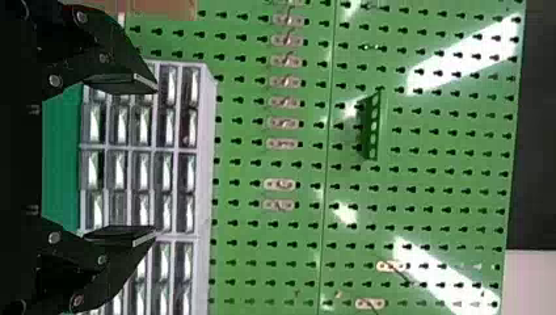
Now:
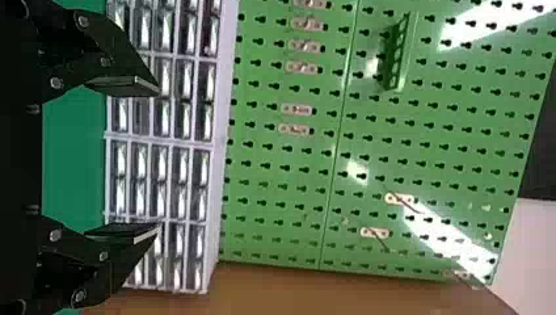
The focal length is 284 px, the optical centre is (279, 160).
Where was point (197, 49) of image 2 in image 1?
[176, 140]
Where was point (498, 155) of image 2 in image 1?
[481, 213]
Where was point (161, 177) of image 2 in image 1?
[141, 276]
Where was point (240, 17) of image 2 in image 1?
[218, 99]
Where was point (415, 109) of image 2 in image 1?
[396, 175]
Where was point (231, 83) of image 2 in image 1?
[212, 163]
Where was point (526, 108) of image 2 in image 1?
[499, 166]
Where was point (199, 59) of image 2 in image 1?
[179, 150]
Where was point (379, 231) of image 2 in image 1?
[374, 302]
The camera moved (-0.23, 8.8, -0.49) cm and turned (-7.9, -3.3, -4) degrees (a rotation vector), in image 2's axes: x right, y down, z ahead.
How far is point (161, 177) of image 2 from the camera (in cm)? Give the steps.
Same point in image 1: (141, 276)
Lens distortion: small
Corrected for the turn = (141, 276) rotated by (7.9, 3.3, 4) degrees = (160, 222)
Disparity in y = 222 - 177 = 45 px
Pixels from centre = 222 - 160 = 62 px
Depth = (focal length * move down - pixels from centre * move ahead) / disparity = (284 * 8.8 - 62 * (-0.49)) / 45 = (2499.2 - (-30.38)) / 45 = 2529.58 / 45 = 56.2 cm
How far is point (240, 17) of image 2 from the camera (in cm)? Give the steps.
Same point in image 1: (218, 99)
Lens distortion: small
Corrected for the turn = (218, 99) rotated by (7.9, 3.3, 4) degrees = (239, 54)
Disparity in y = 54 - 17 = 37 px
Pixels from centre = 54 - 160 = -106 px
Depth = (focal length * move down - pixels from centre * move ahead) / disparity = (284 * 8.8 - (-106) * (-0.49)) / 37 = (2499.2 - 51.94) / 37 = 2447.26 / 37 = 66.1 cm
